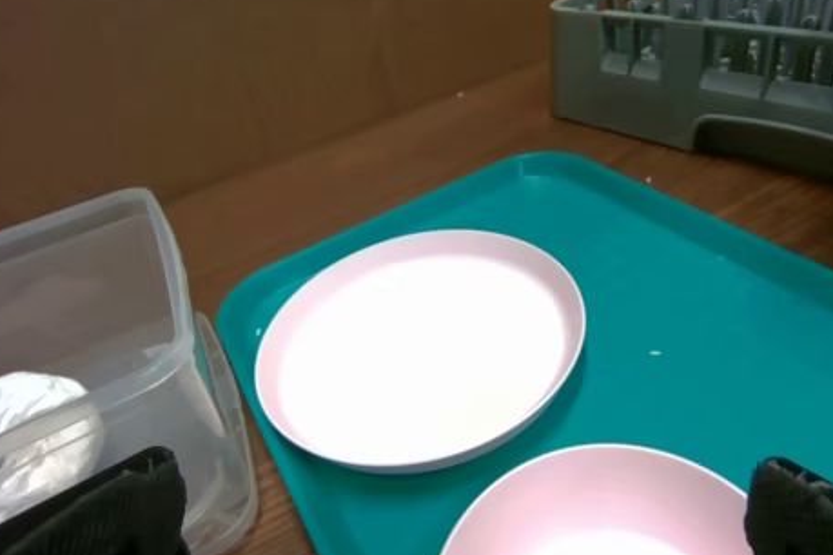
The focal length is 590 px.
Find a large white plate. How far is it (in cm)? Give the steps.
Position in the image: (423, 341)
Endpoints: (257, 393), (583, 311)
Apparent size = √((583 − 257)² + (393 − 311)²) = 336 px
True size ≈ 18.3 cm
Depth = focal length × true size / apparent size = 590 × 18.3 / 336 = 32.1 cm
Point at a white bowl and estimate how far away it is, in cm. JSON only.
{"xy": [608, 521], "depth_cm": 22.7}
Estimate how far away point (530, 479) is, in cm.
21.8
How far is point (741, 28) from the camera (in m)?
0.419
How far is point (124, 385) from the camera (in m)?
0.206
